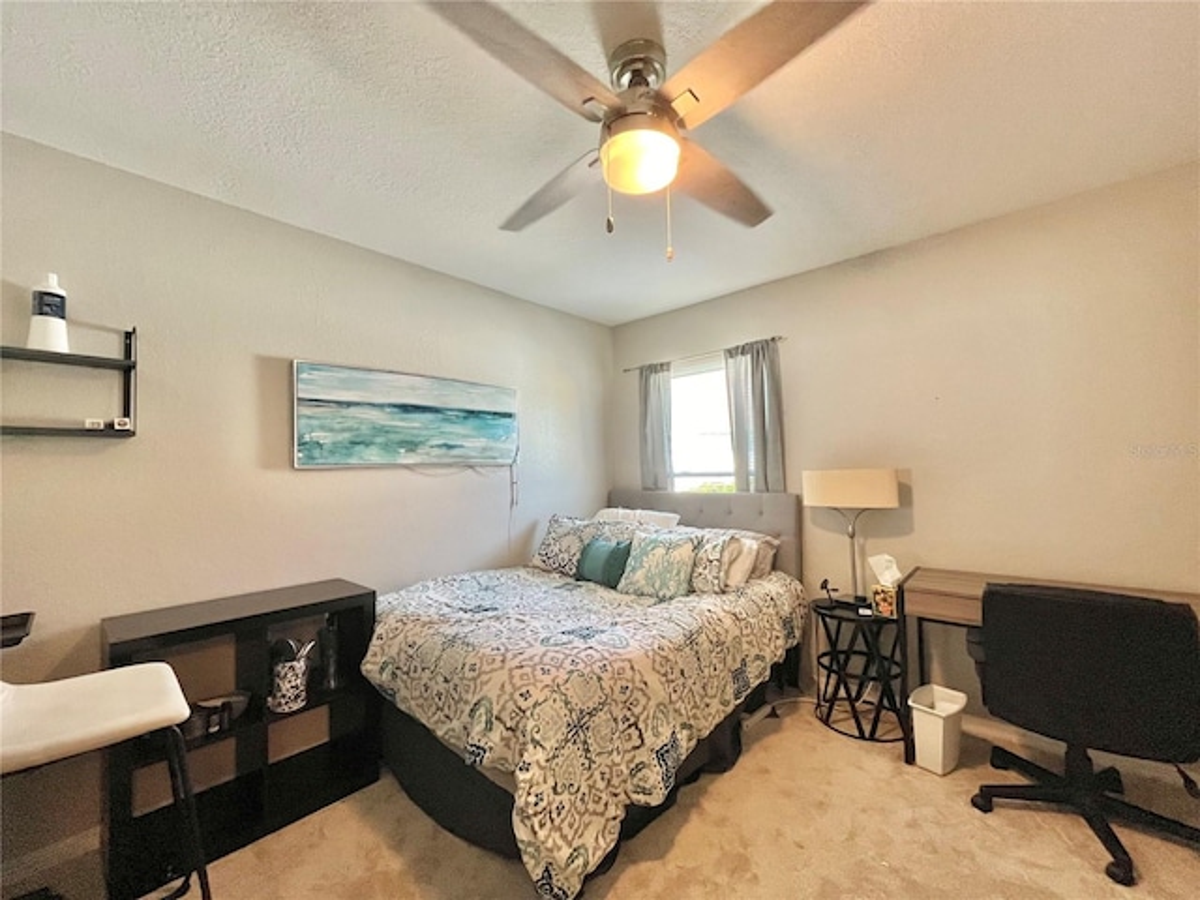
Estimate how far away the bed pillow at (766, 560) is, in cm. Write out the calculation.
Edge pixels: (768, 536), (758, 578)
Actual size ≈ 26.2 cm
Apparent size = √((768 − 758)² + (578 − 536)²) = 43 px
Focal length ≈ 510 px
Depth = focal length × actual size ÷ apparent size = 510 × 26.2 ÷ 43 = 310.7 cm
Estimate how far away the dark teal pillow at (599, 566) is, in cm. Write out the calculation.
Edge pixels: (624, 539), (611, 589)
Actual size ≈ 30.2 cm
Apparent size = √((624 − 611)² + (589 − 539)²) = 52 px
Depth = focal length × actual size ÷ apparent size = 510 × 30.2 ÷ 52 = 296.2 cm
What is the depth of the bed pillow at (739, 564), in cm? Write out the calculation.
Edge pixels: (744, 538), (738, 588)
Actual size ≈ 28.5 cm
Apparent size = √((744 − 738)² + (588 − 538)²) = 50 px
Depth = focal length × actual size ÷ apparent size = 510 × 28.5 ÷ 50 = 290.7 cm
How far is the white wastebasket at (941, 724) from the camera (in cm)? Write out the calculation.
Edge pixels: (941, 685), (929, 772)
Actual size ≈ 38.7 cm
Apparent size = √((941 − 929)² + (772 − 685)²) = 88 px
Depth = focal length × actual size ÷ apparent size = 510 × 38.7 ÷ 88 = 224.3 cm
